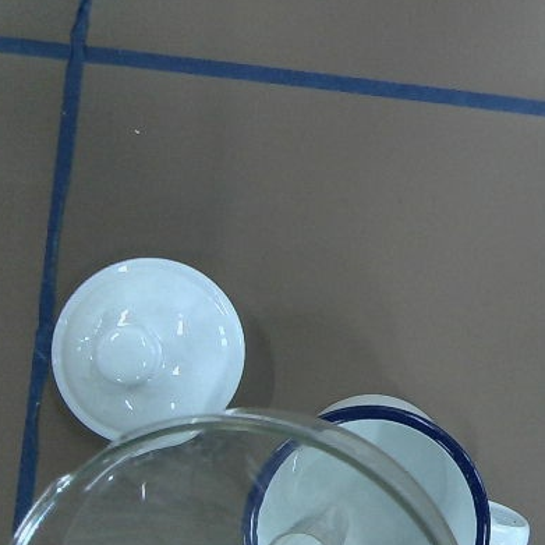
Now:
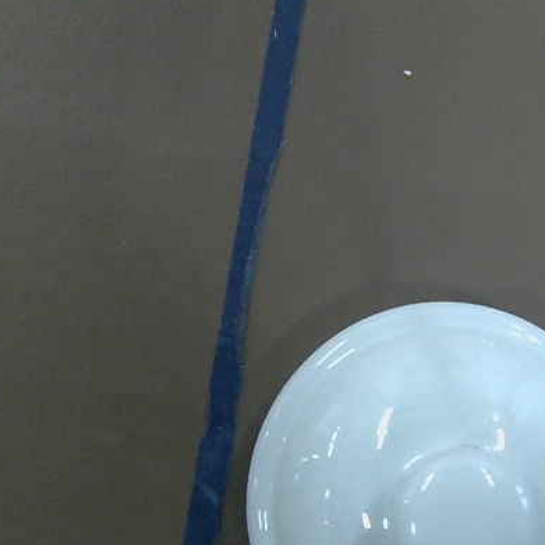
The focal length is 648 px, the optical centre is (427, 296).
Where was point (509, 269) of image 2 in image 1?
[194, 238]
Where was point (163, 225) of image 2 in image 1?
[10, 221]
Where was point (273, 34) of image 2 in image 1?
[63, 112]
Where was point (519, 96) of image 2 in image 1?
[200, 142]
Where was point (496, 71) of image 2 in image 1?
[187, 129]
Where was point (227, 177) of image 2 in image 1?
[42, 194]
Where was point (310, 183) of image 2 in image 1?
[86, 195]
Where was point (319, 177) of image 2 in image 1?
[91, 192]
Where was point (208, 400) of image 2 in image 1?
[38, 310]
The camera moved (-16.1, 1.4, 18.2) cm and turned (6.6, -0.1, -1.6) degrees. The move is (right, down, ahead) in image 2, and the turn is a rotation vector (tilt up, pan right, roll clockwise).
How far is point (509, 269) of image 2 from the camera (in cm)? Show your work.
Same point in image 1: (194, 238)
Lens distortion: small
With the camera's turn undone = (194, 238) rotated by (-6.6, 0.1, 1.6) degrees = (197, 306)
Disparity in x = 197 - 509 = -312 px
Pixels from centre = 197 - 427 = -230 px
Depth = (focal length * move right - pixels from centre * move ahead) / disparity = (648 * (-16.1) - (-230) * 18.2) / (-312) = (-10432.8 - (-4186)) / (-312) = -6246.8 / (-312) = 20.0 cm
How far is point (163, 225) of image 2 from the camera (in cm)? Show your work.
Same point in image 1: (10, 221)
Lens distortion: small
With the camera's turn undone = (10, 221) rotated by (-6.6, 0.1, 1.6) degrees = (16, 285)
Disparity in x = 16 - 163 = -147 px
Pixels from centre = 16 - 427 = -411 px
Depth = (focal length * move right - pixels from centre * move ahead) / disparity = (648 * (-16.1) - (-411) * 18.2) / (-147) = (-10432.8 - (-7480.2)) / (-147) = -2952.6 / (-147) = 20.1 cm
